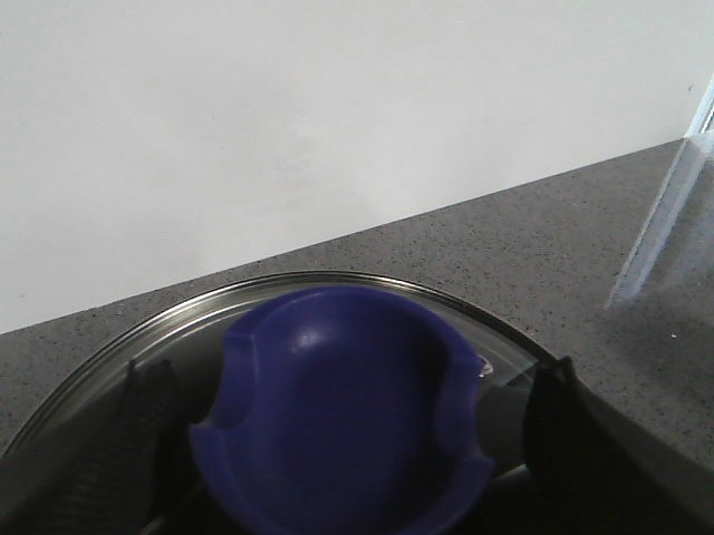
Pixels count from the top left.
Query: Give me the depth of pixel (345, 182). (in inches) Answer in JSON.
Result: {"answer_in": 16.8}
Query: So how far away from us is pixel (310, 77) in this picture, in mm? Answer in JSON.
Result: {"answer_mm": 362}
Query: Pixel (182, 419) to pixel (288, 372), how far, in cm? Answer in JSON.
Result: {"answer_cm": 2.3}
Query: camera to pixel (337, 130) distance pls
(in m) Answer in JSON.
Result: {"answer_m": 0.396}
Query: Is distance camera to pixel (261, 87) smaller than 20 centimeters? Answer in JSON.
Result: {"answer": false}
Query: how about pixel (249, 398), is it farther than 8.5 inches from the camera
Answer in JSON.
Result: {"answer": false}
